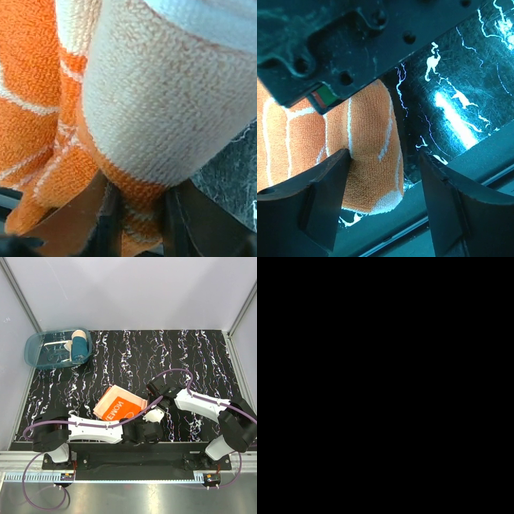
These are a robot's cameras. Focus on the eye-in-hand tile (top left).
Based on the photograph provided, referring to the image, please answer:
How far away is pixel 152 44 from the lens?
87 millimetres

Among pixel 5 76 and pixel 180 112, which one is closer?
pixel 180 112

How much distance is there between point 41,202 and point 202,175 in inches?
2.99

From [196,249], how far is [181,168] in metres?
0.045

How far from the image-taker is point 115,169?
0.388 feet

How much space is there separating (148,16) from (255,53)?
0.077 feet

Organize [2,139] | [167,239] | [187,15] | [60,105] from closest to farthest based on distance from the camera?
[187,15] < [167,239] < [60,105] < [2,139]

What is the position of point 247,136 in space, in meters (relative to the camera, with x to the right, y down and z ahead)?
(0.050, 0.004, 0.173)

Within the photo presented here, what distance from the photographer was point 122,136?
0.360ft

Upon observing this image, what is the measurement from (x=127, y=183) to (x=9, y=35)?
0.073 meters

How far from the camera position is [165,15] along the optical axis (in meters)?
0.082

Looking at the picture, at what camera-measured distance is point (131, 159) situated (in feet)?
0.369

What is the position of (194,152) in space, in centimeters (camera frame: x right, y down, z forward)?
(1.7, 0.6, 10.9)

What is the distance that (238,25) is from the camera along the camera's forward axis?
8.2cm

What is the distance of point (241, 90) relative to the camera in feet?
0.302

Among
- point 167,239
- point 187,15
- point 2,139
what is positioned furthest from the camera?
point 2,139

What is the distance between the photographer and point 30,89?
0.162 m

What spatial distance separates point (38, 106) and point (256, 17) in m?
0.102

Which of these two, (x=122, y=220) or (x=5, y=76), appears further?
(x=5, y=76)

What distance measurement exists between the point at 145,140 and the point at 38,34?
0.065m

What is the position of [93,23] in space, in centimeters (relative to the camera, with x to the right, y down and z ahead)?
(-1.0, -3.0, 11.7)

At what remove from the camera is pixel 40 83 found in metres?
0.159
